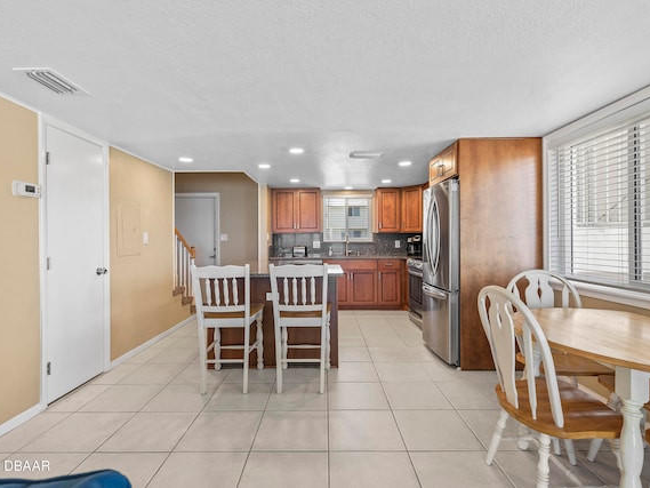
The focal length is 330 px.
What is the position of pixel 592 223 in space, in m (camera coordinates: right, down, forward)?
(2.18, -0.17, 2.73)

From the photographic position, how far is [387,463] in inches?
73.8

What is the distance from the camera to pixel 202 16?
145 centimetres

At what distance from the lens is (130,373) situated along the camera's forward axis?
3.16 metres

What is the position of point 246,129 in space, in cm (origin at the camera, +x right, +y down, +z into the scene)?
(-70, -101, 294)

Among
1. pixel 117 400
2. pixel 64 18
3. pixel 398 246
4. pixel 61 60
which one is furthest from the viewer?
pixel 398 246

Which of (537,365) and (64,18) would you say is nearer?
(64,18)

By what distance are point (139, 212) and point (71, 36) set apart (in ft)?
8.15

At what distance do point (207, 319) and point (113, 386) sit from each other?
1.04 metres

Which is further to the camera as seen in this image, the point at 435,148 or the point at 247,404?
the point at 435,148

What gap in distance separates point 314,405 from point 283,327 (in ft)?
2.31

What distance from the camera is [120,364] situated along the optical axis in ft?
11.1

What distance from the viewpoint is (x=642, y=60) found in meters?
1.85

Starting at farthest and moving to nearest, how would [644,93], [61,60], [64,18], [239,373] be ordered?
[239,373]
[644,93]
[61,60]
[64,18]

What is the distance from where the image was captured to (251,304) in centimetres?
325

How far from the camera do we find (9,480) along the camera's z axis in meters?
0.76

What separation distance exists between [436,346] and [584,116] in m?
2.46

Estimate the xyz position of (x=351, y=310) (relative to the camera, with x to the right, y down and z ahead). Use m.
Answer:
(0.46, 1.18, 5.89)

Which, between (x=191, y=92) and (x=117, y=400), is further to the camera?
(x=117, y=400)

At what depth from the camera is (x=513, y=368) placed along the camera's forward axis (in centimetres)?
156

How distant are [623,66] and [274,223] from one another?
504cm

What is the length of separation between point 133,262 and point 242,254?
251cm

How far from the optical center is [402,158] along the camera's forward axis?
3.97 m
